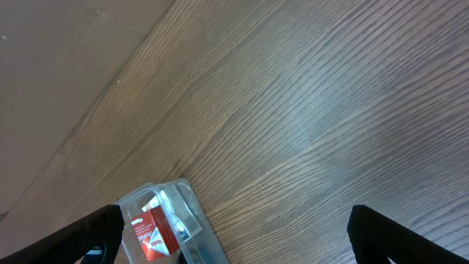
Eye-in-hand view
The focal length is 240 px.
What distance is the container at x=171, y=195 from the camera at? Reply in plain English.
I'd estimate 444 mm.

The container is on the left or the right of the end effector? Reply in plain English.
Left!

